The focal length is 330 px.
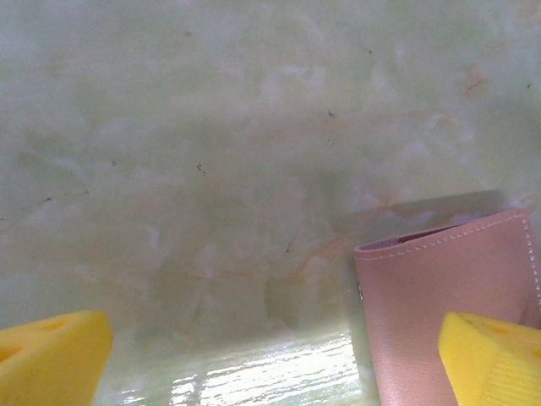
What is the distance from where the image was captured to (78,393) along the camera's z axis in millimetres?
80

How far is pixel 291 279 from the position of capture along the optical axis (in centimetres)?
12.3

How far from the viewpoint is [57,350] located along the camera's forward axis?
7.1 centimetres

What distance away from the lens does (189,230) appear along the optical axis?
117 millimetres

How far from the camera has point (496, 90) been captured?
0.140 meters

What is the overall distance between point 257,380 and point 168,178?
0.079 m

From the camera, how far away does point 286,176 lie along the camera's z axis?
12.3 centimetres

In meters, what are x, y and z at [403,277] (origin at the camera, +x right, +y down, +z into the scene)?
(0.046, 0.026, 0.115)

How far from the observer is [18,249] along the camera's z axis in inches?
4.20

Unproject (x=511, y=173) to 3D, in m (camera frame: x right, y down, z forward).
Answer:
(0.103, -0.012, 0.141)

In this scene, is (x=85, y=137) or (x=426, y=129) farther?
(x=426, y=129)

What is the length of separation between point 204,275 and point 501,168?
0.130m

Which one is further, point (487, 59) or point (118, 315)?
point (487, 59)

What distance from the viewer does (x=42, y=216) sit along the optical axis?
10.8 cm

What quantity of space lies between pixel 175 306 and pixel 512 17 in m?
0.181

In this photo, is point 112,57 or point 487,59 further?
point 487,59

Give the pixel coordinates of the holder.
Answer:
(448, 304)
